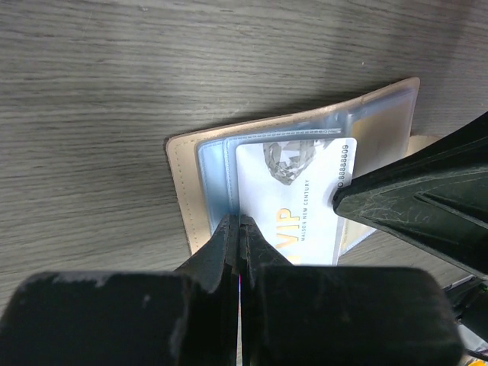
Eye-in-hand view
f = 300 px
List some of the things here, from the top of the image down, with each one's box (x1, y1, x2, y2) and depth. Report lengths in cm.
beige card holder: [166, 78, 419, 254], 17.7 cm
white VIP card: [236, 138, 356, 265], 14.4 cm

